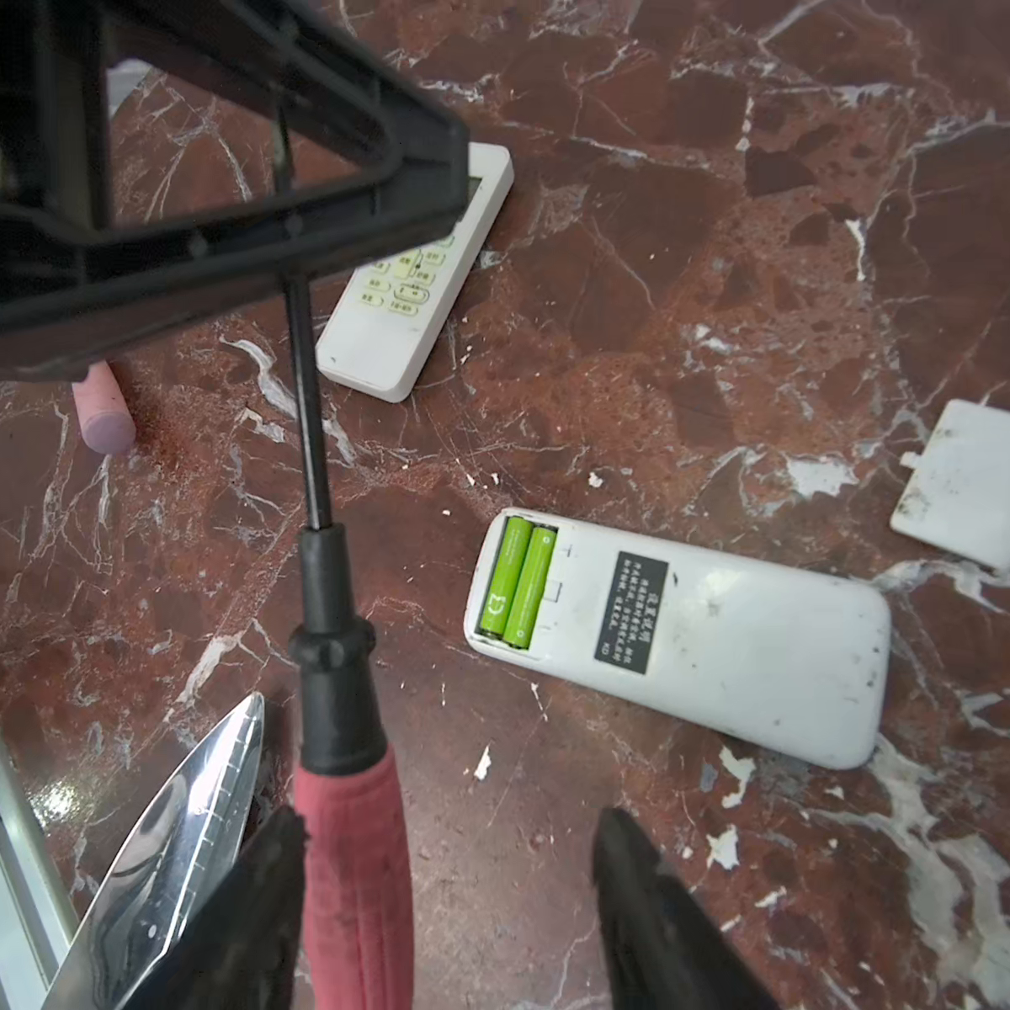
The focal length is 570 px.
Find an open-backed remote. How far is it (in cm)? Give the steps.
Position in the image: (704, 645)
Endpoints: (662, 712), (698, 547)
Span in pixels = sqrt((698 - 662)**2 + (712 - 547)**2) = 169 px
Real span ~ 5.3 cm
Depth = focal length * real span / span in pixels = 570 * 5.3 / 169 = 17.9 cm
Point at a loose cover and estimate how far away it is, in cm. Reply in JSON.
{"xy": [978, 481], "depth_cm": 18.5}
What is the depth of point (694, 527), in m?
0.215
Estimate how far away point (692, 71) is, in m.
0.275
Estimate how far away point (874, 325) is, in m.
0.214
